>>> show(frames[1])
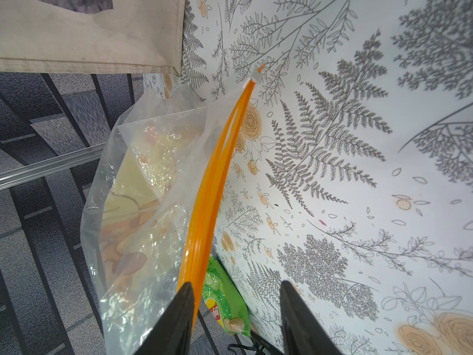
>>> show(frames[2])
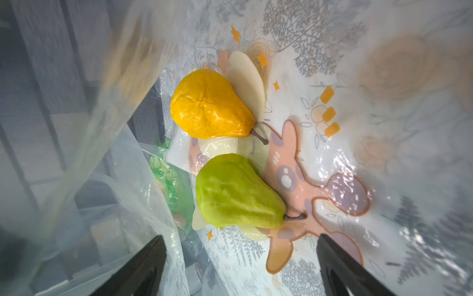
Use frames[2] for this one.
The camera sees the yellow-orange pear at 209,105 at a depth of 15 cm.
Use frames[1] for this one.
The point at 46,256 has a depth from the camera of 62 cm.
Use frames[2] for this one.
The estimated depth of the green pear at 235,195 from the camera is 15 cm.
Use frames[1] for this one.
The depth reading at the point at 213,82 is 26 cm.
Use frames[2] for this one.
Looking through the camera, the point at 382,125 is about 9 cm away.
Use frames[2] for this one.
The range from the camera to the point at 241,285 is 27 cm.
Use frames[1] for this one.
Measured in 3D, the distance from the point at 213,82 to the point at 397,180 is 22 cm.
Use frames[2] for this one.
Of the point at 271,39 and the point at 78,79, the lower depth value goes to the point at 271,39.
